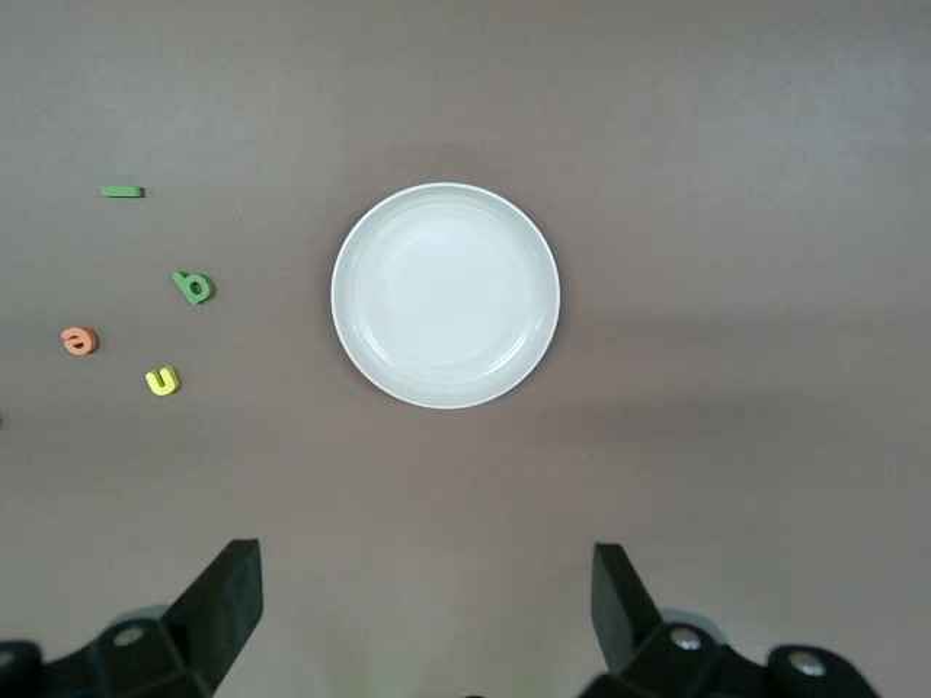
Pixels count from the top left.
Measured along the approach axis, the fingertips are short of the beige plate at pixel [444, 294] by 0.35 m.
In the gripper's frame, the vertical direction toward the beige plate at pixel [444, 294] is up.
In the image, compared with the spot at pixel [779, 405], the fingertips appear lower.
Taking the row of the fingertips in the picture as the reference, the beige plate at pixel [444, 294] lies above it.
